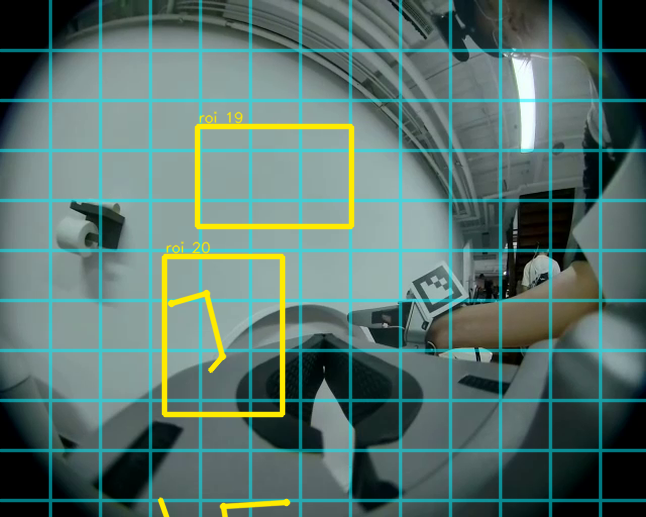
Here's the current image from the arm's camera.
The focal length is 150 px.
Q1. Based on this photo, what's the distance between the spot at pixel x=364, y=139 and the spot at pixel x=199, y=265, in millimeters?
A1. Roughly 1138 mm.

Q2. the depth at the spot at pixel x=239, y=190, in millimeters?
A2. Roughly 436 mm.

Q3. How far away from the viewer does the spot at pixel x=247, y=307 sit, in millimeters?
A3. Roughly 435 mm.

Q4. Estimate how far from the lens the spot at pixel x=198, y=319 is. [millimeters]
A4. Roughly 353 mm.

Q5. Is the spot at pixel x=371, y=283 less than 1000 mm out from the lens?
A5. Yes.

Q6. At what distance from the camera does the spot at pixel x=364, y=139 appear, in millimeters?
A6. Roughly 834 mm.

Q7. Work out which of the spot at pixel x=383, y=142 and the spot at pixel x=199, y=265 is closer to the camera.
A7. The spot at pixel x=199, y=265.

